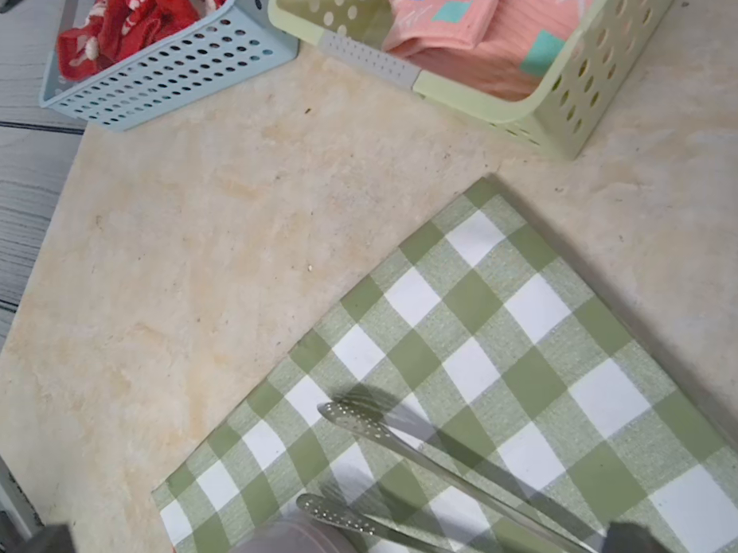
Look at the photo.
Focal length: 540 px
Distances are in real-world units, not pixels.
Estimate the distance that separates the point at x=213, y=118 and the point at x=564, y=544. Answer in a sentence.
The distance separating the point at x=213, y=118 and the point at x=564, y=544 is roughly 16.2in.
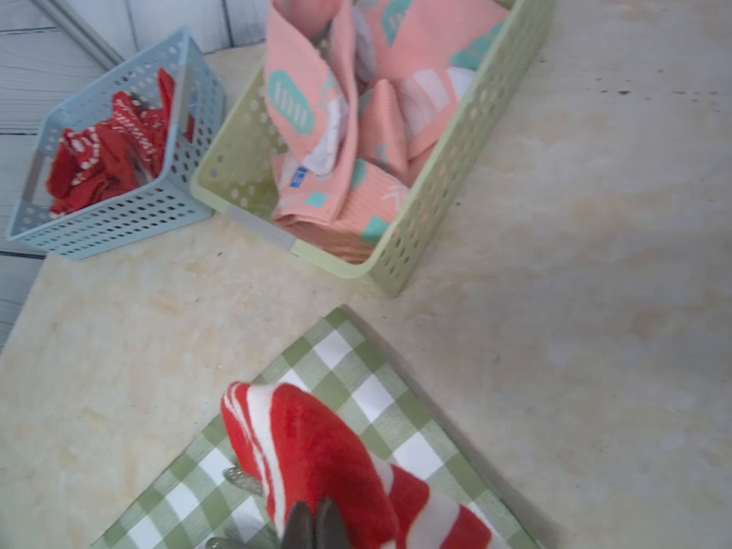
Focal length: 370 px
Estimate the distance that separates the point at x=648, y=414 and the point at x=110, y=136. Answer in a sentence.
The distance separating the point at x=648, y=414 and the point at x=110, y=136 is roughly 20.8in.
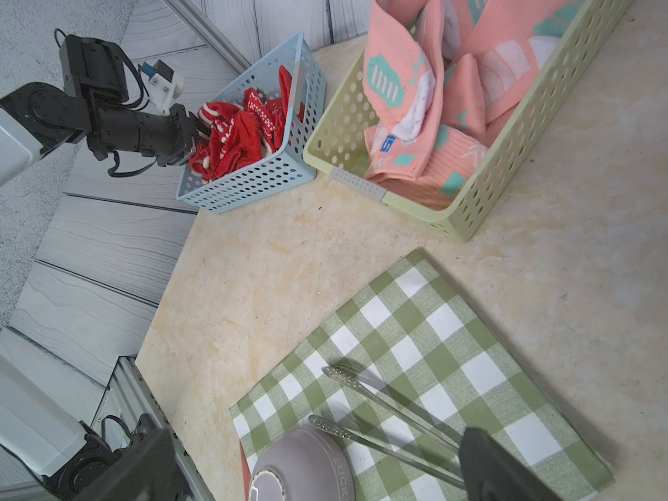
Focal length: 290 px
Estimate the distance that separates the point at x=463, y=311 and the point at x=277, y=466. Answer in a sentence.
The distance separating the point at x=463, y=311 and the point at x=277, y=466 is roughly 8.6in.
